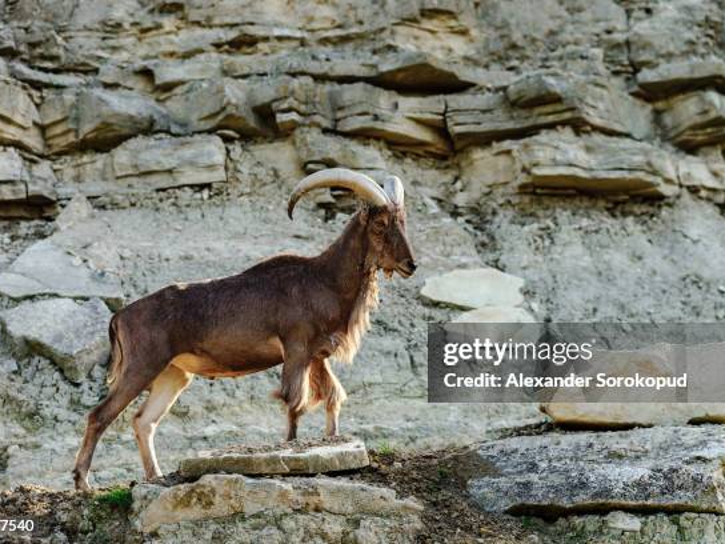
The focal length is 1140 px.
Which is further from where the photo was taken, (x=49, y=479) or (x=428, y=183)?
(x=428, y=183)

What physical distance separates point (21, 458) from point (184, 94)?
6924 mm

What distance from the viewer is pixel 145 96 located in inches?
657

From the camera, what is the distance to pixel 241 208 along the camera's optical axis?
15.7m

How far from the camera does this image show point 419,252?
49.9 feet

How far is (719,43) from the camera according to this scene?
17492mm

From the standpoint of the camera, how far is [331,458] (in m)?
8.12

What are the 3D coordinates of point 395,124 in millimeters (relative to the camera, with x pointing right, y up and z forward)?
(464, 2094, 16269)

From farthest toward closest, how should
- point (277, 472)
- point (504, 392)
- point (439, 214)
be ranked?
1. point (439, 214)
2. point (504, 392)
3. point (277, 472)

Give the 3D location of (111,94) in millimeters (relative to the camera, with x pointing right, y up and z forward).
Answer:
(-3617, 2561, 16444)

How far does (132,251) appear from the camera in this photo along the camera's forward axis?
571 inches

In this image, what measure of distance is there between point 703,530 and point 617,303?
704 centimetres

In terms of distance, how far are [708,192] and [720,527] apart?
30.6 ft

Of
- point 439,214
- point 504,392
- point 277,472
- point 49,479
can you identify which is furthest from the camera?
point 439,214

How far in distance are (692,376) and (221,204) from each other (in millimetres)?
8173

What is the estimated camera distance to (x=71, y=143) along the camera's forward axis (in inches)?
639

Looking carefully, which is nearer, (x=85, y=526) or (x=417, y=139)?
(x=85, y=526)

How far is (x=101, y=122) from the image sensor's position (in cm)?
1605

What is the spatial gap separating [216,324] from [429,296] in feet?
18.2

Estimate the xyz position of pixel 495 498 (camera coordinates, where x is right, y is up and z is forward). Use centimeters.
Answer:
(98, -168, 849)

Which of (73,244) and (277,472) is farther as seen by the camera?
(73,244)

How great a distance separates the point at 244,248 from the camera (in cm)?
1476

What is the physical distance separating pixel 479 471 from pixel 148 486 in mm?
2540
